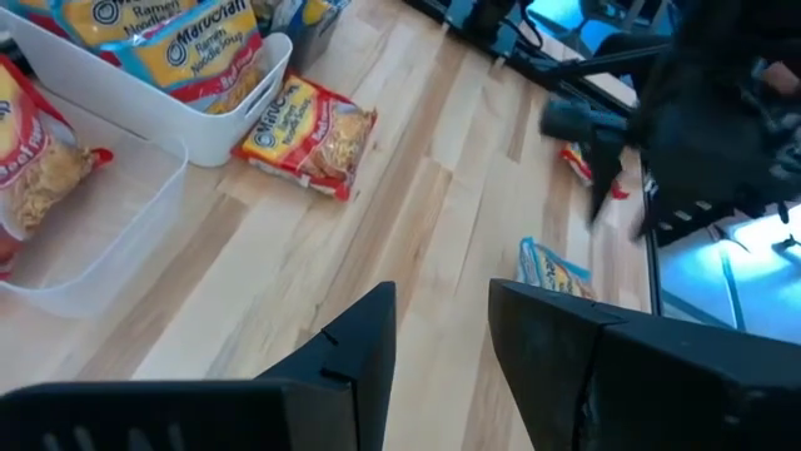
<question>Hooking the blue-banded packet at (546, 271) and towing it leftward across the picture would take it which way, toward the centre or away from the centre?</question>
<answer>Toward the centre</answer>
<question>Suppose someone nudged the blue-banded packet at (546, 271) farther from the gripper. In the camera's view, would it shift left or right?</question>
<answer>Right</answer>
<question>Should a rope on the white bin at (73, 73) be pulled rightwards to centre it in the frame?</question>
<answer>Yes</answer>
